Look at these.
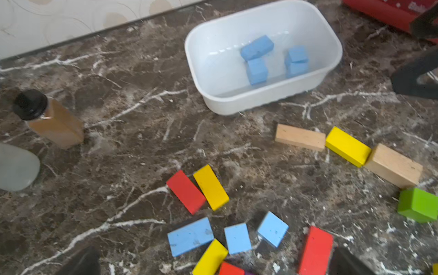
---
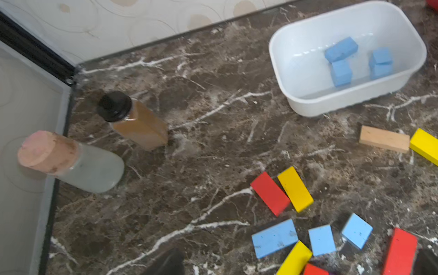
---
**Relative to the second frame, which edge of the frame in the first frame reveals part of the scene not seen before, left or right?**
right

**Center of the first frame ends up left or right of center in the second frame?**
right

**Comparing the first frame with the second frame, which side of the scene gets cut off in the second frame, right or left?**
right

